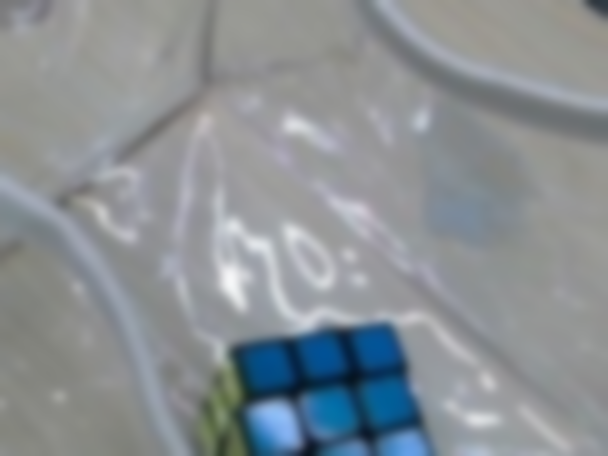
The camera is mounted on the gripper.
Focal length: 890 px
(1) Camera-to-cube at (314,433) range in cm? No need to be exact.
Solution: ~27 centimeters
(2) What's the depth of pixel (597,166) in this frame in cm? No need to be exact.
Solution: ~40 centimeters
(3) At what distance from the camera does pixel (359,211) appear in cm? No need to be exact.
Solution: ~38 centimeters
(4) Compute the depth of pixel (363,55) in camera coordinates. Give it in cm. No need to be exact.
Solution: ~41 centimeters
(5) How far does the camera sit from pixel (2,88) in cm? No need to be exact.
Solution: ~38 centimeters
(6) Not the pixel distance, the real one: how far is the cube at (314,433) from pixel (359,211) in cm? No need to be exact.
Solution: ~13 centimeters
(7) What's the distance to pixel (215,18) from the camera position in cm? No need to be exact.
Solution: ~41 centimeters
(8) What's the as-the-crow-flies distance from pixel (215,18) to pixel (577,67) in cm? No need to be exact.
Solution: ~17 centimeters
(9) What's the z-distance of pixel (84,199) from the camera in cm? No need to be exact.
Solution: ~36 centimeters
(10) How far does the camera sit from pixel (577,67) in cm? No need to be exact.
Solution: ~43 centimeters
